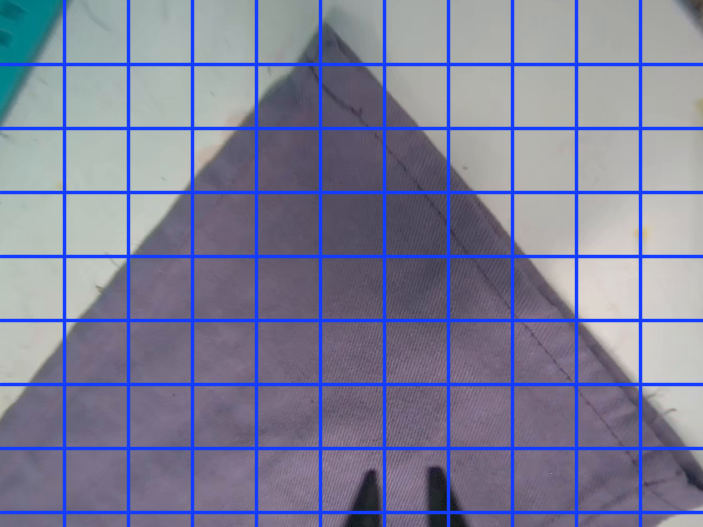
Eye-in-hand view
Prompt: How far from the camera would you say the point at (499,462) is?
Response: 13.9 cm or so.

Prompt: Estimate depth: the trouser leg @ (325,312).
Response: The trouser leg @ (325,312) sits about 15.4 cm away.

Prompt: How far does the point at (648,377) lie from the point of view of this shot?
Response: It's roughly 12.3 cm from the lens.

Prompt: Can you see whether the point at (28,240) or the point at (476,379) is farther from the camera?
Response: Looks like the point at (28,240).

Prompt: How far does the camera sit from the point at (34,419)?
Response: Approximately 19.9 cm.

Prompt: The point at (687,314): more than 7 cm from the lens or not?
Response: Yes.

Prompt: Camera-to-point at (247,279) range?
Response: About 16.2 cm from the camera.

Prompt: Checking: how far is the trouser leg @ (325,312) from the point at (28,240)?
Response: Somewhere around 15.4 cm.

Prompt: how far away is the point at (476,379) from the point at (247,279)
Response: It's about 10.9 cm.

